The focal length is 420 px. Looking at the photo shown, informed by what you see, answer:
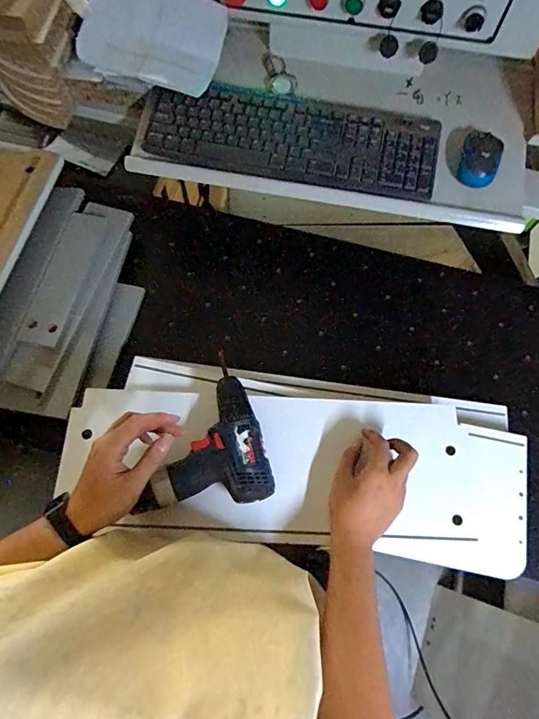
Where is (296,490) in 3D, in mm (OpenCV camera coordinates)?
(37, 176, 560)

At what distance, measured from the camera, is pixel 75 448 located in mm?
586

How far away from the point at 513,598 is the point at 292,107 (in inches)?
50.92

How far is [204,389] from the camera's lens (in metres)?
0.624

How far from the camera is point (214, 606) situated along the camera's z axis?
38.9cm

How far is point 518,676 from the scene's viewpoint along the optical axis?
3.209 ft

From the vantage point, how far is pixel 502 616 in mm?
1102

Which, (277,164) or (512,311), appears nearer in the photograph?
(277,164)

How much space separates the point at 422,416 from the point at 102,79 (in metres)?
0.715

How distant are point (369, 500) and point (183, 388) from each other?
1.001ft

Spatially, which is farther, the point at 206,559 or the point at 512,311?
the point at 512,311

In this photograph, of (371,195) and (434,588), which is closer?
(371,195)

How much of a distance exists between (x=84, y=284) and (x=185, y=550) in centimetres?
46.1

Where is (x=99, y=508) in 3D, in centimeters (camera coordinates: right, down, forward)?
(-18.2, 16.1, 45.0)

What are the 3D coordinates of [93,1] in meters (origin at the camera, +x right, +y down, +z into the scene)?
(-0.270, -0.548, 0.664)

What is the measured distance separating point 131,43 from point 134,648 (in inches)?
31.06

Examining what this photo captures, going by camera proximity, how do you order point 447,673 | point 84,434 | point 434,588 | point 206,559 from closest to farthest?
point 206,559
point 84,434
point 447,673
point 434,588

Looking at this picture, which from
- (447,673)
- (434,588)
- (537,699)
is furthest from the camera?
(434,588)

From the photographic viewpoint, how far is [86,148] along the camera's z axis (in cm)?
131.3

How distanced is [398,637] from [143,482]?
1252mm

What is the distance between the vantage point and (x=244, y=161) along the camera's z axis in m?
0.631

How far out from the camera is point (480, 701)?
1.039 m

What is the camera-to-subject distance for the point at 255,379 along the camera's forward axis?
2.136 ft
